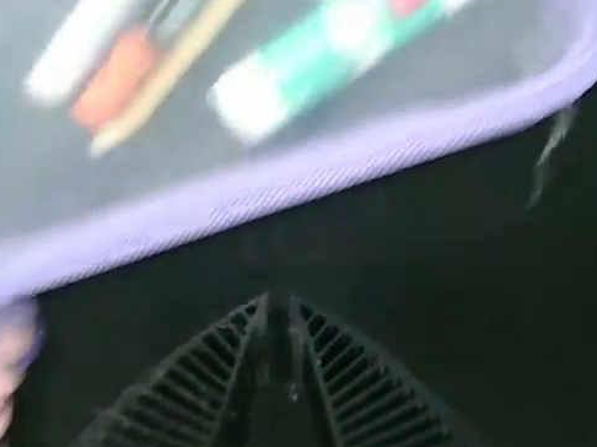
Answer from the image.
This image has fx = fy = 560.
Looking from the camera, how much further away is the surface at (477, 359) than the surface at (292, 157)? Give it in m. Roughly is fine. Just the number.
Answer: 0.03
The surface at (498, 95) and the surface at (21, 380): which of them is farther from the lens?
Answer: surface at (21, 380)
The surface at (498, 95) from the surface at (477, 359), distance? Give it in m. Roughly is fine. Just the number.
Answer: 0.09
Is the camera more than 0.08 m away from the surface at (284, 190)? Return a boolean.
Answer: true
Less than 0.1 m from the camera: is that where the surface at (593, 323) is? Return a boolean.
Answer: false
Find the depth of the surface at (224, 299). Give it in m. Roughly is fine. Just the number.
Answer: 0.19
